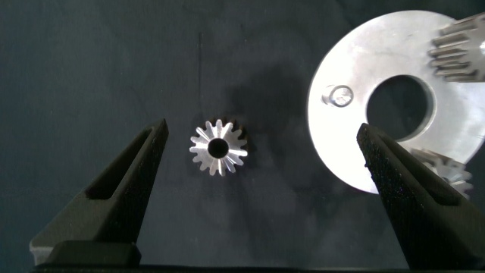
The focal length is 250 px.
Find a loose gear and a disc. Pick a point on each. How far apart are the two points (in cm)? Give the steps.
Loose gear: at (218, 146), depth ≈ 17.7 cm
Disc: at (342, 144), depth ≈ 18.7 cm
Gap in the image plane ≈ 9.3 cm
Depth gap = 18.7 - 17.7 = 1.0 cm
Straight-line distance = √(gap in the image plane² + depth gap²) = √(9.3² + 1.0²) = 9.4 cm
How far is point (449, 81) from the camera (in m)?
0.170
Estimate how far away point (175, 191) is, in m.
0.208
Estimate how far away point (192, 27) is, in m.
0.180
